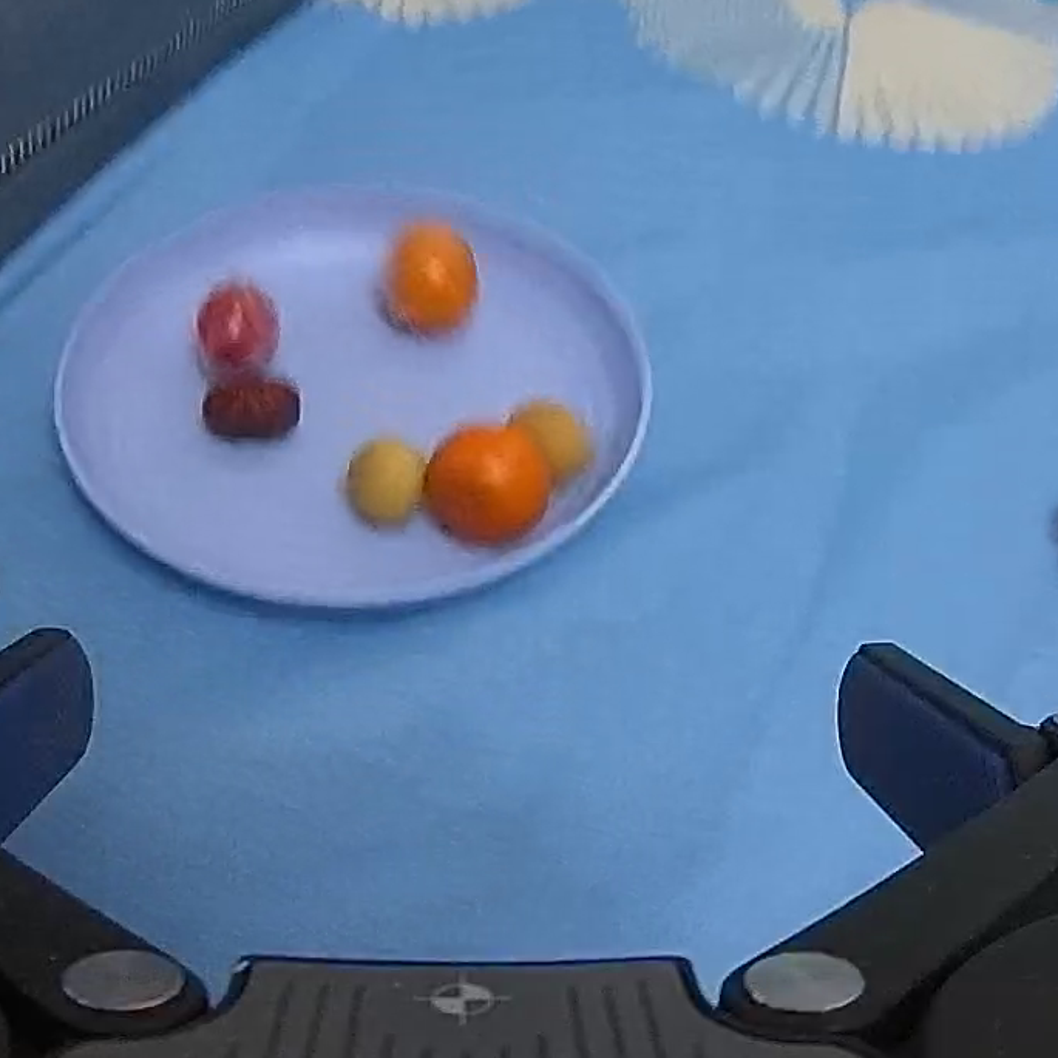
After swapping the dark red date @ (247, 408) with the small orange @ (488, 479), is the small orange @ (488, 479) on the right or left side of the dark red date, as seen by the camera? left
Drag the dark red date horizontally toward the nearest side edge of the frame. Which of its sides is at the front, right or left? left
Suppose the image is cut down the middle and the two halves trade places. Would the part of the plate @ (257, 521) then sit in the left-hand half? no
